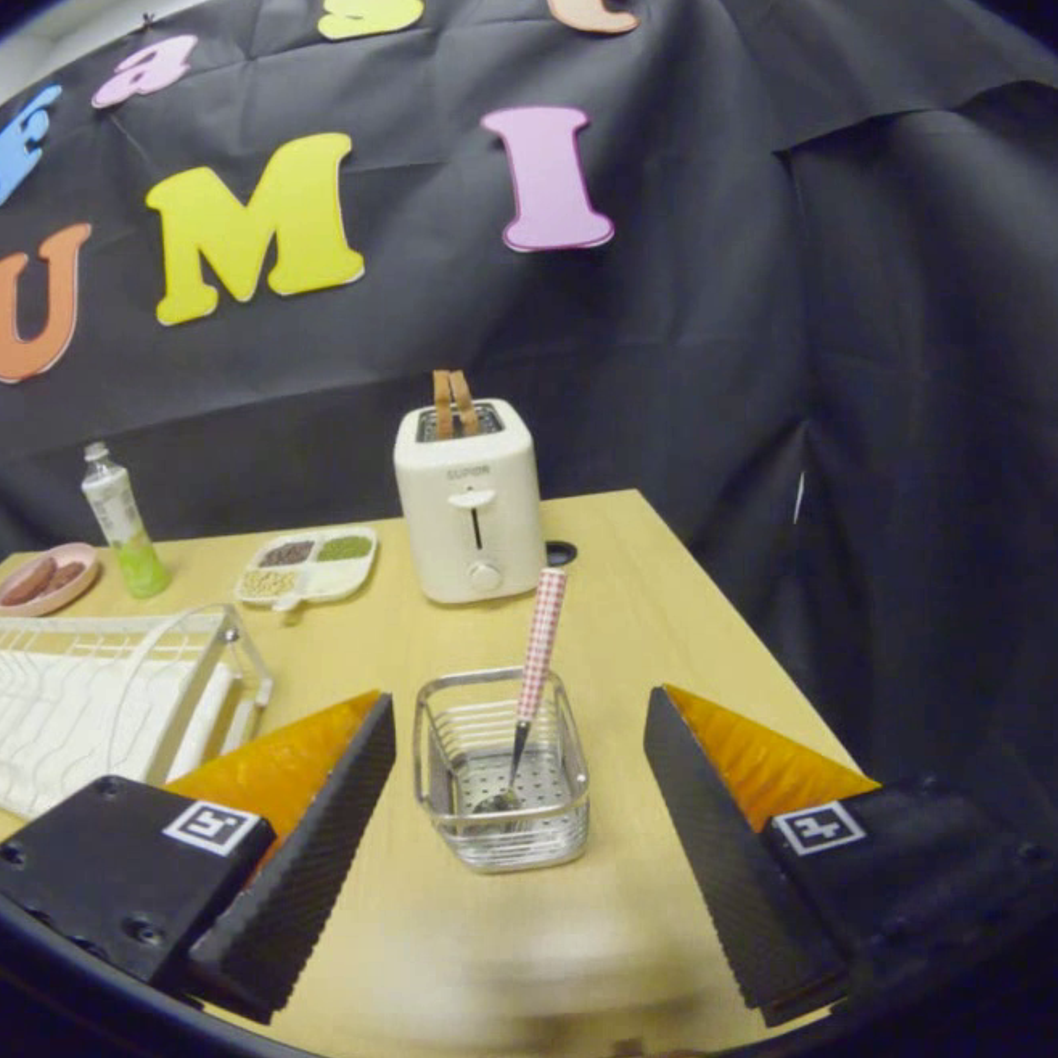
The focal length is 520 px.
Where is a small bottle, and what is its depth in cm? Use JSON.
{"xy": [108, 491], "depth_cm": 45.2}
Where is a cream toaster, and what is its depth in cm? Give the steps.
Location: (467, 475)
Edge pixels: (402, 511), (537, 491)
Span in pixels = sqrt((537 - 402)**2 + (511 - 491)**2) = 136 px
True span ~ 11.7 cm
Distance = focal length * true span / span in pixels = 520 * 11.7 / 136 = 44.7 cm
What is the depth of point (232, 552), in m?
0.621
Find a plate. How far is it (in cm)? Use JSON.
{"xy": [280, 560], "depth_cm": 55.8}
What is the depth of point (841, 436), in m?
0.696
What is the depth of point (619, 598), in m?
0.457
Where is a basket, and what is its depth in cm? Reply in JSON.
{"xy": [552, 812], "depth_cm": 17.8}
